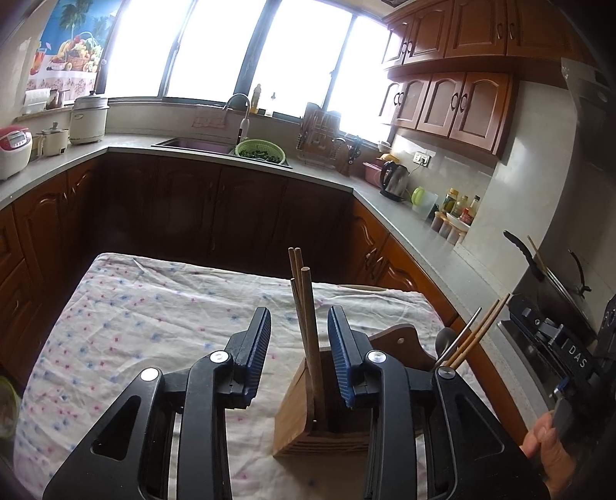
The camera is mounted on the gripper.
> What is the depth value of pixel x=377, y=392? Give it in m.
Depth: 0.066 m.
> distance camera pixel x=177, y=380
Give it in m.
Pixel x=177, y=380 sits about 0.066 m away.
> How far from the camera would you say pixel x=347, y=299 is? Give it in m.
Around 0.480 m.
